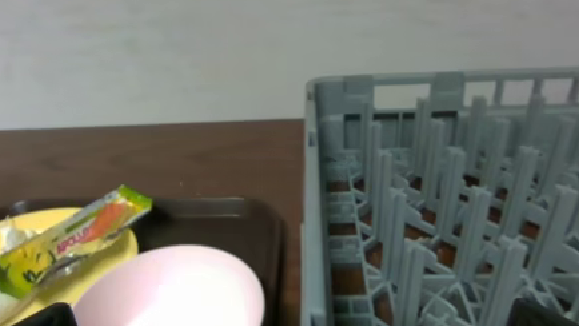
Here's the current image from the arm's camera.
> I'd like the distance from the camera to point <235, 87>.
59 cm
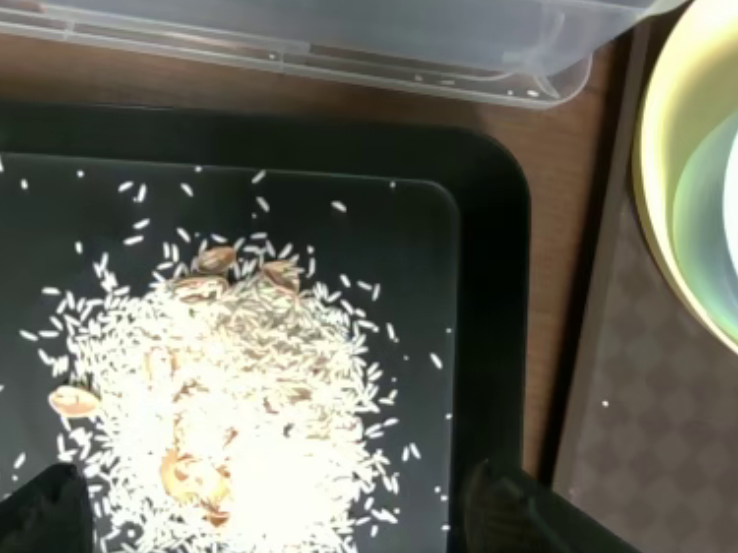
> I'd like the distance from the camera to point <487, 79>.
26 cm
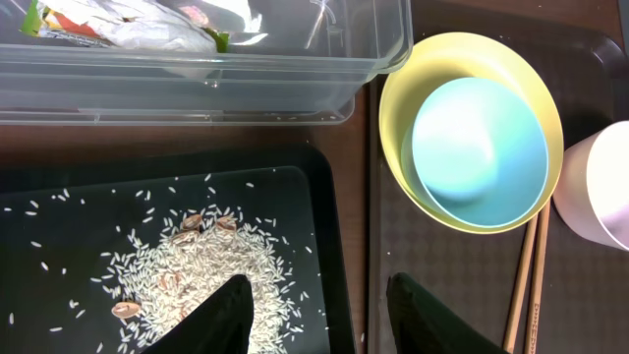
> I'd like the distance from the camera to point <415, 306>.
7 cm
